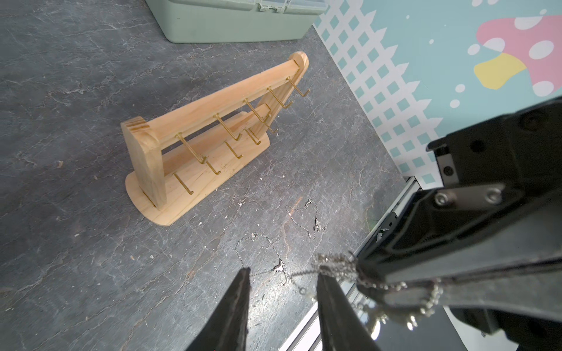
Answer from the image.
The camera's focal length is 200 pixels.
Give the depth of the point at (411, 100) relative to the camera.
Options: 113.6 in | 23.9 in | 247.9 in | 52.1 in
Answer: 23.9 in
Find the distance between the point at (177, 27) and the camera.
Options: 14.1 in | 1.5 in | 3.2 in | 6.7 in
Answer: 14.1 in
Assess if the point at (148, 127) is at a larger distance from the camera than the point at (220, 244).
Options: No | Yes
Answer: No
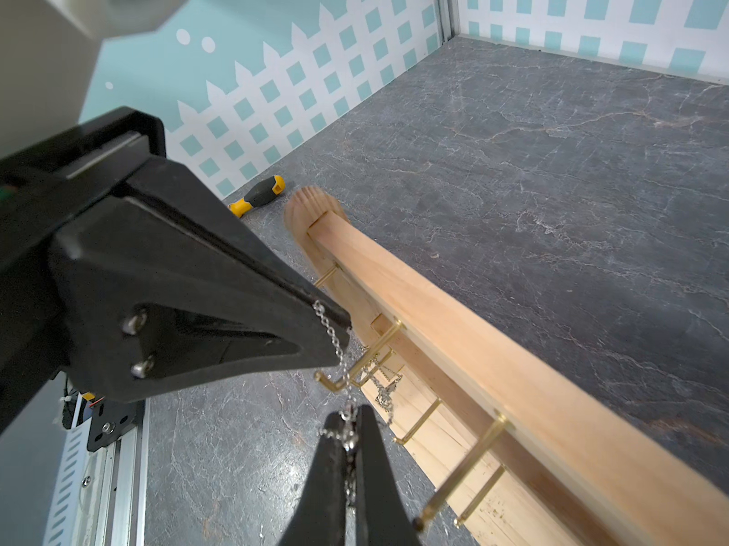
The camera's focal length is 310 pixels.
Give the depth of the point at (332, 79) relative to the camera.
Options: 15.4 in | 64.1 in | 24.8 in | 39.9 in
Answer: 24.8 in
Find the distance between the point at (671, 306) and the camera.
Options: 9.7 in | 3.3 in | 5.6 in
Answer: 9.7 in
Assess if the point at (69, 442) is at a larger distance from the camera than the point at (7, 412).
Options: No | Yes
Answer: Yes
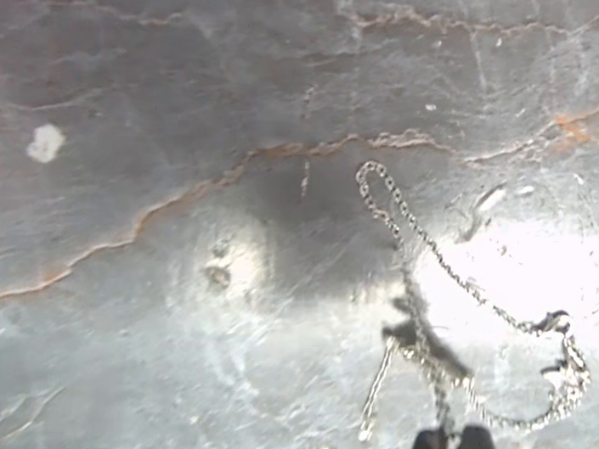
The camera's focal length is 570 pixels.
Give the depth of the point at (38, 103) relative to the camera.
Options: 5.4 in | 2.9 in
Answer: 5.4 in
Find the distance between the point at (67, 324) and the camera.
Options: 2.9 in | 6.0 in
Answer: 6.0 in
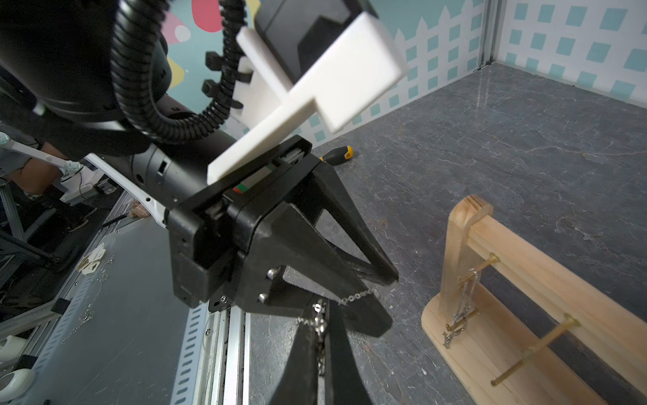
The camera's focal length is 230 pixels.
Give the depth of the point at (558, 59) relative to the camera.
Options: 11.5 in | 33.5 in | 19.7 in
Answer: 19.7 in
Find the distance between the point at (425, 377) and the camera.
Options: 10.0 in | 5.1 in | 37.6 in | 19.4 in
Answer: 10.0 in
